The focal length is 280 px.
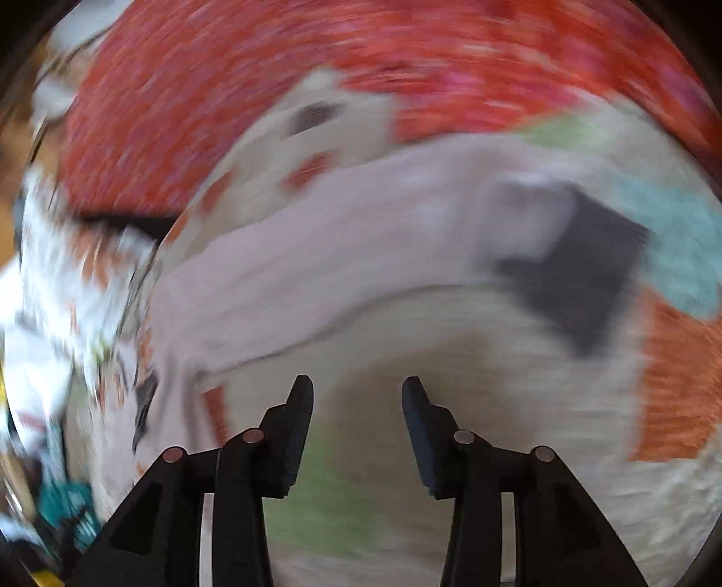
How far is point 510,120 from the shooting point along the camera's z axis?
142mm

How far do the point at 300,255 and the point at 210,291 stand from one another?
0.120 meters

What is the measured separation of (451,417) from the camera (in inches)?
3.41

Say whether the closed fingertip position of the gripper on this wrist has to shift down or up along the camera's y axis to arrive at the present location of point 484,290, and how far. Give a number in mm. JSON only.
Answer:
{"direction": "up", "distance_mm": 47}

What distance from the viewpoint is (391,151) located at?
19.1 cm

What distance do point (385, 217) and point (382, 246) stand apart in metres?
0.023

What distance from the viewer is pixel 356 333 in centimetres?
15.8

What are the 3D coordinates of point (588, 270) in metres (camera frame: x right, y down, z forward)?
(0.114, -0.020, 0.099)

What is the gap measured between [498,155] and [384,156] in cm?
8.8

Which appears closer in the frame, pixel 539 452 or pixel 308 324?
pixel 539 452

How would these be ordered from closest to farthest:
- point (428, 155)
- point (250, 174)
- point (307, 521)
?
point (307, 521)
point (428, 155)
point (250, 174)

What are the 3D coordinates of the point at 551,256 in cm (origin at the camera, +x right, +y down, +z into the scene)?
(9.8, -2.7, 11.2)

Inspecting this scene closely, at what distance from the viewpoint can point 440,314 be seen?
13.5cm

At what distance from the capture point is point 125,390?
1.038ft

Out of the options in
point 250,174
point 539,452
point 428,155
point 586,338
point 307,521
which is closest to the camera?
point 539,452

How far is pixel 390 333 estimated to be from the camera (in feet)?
0.482

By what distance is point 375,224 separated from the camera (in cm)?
17.6

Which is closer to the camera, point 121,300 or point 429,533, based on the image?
point 429,533

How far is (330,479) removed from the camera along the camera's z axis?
0.435 feet

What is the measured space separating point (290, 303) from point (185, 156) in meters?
0.420

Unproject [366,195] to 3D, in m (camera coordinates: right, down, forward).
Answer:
(0.007, -0.083, 0.188)

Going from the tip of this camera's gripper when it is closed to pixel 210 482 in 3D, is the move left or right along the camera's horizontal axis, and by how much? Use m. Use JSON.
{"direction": "left", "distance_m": 0.044}

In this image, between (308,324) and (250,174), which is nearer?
(308,324)

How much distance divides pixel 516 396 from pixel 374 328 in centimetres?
8.3

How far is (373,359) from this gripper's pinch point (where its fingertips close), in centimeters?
2.2

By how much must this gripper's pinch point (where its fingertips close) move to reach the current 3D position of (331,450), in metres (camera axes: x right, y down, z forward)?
(-0.015, 0.041, 0.010)

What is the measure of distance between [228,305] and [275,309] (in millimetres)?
64
